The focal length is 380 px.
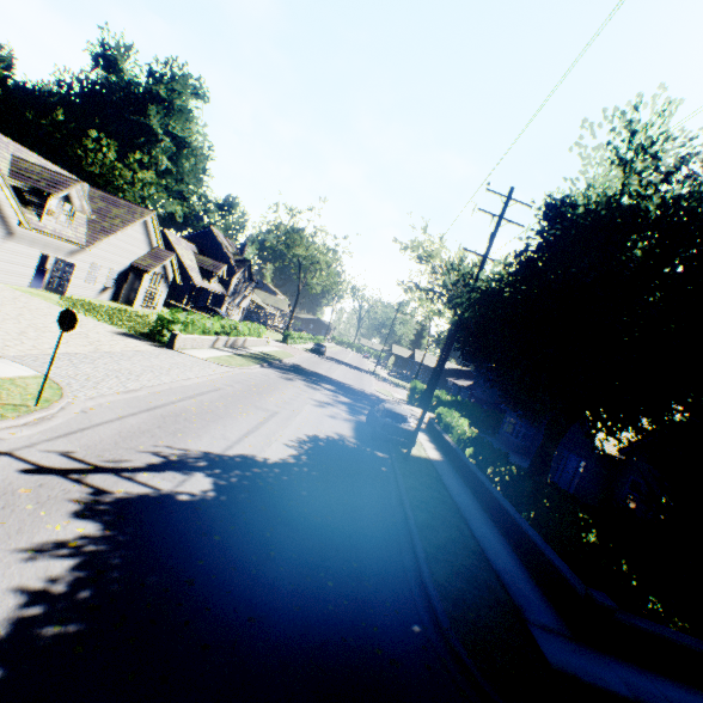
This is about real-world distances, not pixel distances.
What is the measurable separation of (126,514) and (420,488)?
9280 millimetres

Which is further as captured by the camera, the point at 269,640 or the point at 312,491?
the point at 312,491

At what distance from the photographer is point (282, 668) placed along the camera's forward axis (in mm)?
4636

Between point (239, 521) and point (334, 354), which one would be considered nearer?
point (239, 521)

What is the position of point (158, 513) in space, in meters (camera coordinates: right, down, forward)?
(-3.37, 2.85, 6.75)

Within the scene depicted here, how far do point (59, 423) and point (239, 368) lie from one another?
14099 millimetres

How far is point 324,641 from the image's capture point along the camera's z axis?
17.3 ft

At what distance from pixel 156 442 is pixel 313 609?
574 cm

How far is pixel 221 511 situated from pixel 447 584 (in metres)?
4.80

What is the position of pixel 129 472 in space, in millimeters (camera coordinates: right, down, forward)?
(-4404, 2431, 7702)

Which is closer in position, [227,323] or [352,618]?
[352,618]

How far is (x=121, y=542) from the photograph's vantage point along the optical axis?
5.75 m

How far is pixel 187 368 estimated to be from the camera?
17741mm

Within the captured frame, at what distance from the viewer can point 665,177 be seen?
10746mm

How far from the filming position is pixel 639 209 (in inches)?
445

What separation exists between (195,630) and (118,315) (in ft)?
80.3

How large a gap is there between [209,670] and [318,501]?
5248 mm

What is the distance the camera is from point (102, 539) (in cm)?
566

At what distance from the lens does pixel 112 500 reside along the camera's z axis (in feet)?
21.8

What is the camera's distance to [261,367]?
1036 inches

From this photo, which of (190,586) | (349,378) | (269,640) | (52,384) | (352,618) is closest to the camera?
(269,640)

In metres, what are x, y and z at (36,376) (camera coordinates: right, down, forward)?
(-8.42, 0.68, 10.47)

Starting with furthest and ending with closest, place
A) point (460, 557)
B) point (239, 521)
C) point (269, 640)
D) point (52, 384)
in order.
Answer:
point (52, 384), point (460, 557), point (239, 521), point (269, 640)
